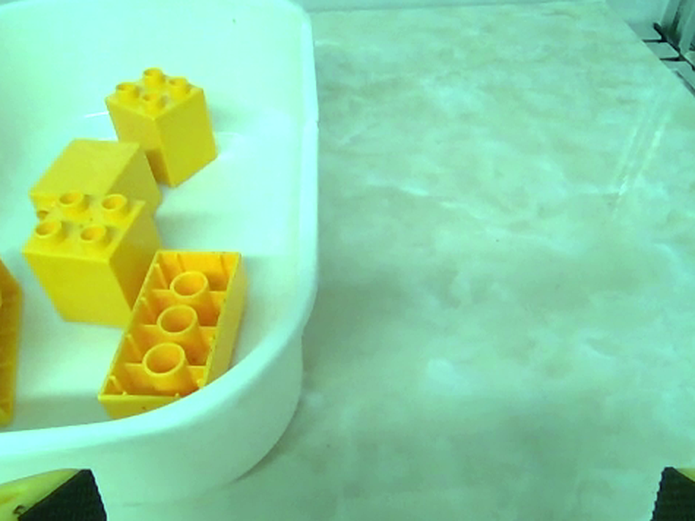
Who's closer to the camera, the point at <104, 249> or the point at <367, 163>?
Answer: The point at <104, 249>
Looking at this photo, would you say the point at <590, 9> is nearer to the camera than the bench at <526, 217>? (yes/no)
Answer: No
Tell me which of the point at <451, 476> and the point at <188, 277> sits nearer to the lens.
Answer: The point at <451, 476>
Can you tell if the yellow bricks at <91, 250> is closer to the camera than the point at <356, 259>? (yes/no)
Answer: Yes
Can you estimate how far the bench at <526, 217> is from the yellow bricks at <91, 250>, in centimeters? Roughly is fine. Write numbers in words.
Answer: Eighteen centimetres
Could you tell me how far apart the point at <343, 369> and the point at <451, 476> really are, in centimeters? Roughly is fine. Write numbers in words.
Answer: Five centimetres
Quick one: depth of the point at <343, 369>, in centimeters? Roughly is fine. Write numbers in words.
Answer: Twenty-one centimetres
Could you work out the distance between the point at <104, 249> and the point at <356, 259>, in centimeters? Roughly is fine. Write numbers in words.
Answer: Ten centimetres
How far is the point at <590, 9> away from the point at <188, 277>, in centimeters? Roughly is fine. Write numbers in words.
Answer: Thirty-eight centimetres
